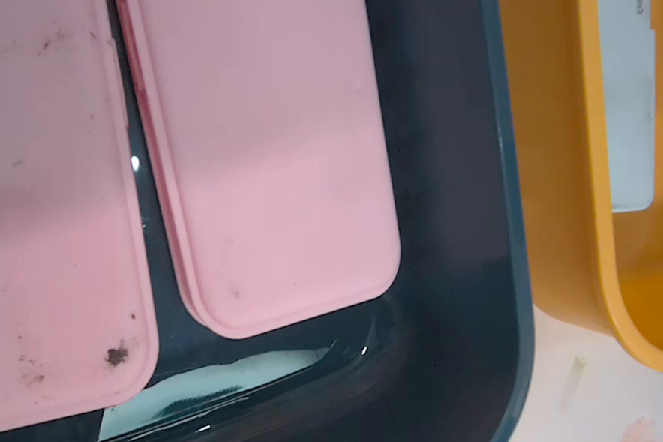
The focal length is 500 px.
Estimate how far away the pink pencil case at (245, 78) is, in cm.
18.9
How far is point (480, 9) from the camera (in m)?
0.17
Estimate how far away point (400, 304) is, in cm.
23.3
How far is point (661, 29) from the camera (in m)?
0.28
